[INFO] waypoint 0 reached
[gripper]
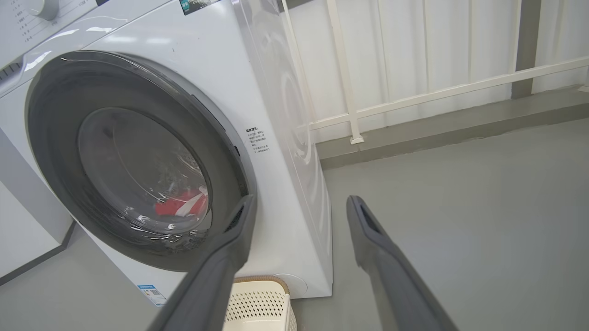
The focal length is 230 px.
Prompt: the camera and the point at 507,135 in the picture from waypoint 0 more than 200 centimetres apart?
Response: no

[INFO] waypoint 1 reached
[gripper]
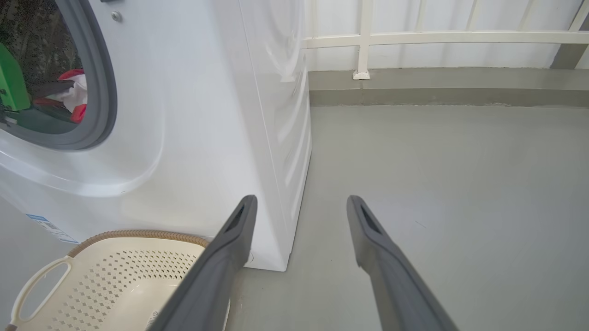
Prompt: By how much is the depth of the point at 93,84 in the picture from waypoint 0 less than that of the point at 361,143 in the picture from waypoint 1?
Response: 44.3 centimetres

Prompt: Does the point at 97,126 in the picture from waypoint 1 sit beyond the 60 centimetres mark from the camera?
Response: no

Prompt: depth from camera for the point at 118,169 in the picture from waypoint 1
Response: 33.2 centimetres

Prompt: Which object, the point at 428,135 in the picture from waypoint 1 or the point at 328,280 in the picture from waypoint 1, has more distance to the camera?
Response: the point at 428,135 in the picture from waypoint 1

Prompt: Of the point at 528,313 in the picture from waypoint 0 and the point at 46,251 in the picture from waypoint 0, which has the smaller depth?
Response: the point at 528,313 in the picture from waypoint 0

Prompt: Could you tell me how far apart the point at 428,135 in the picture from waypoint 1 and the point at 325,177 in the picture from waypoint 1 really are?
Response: 42.3 centimetres

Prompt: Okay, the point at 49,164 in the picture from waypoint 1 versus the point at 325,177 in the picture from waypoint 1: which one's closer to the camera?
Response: the point at 49,164 in the picture from waypoint 1

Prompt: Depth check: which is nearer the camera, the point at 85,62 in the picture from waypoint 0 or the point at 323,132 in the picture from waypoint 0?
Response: the point at 85,62 in the picture from waypoint 0

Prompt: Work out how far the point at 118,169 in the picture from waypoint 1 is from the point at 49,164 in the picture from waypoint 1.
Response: 14.5 centimetres

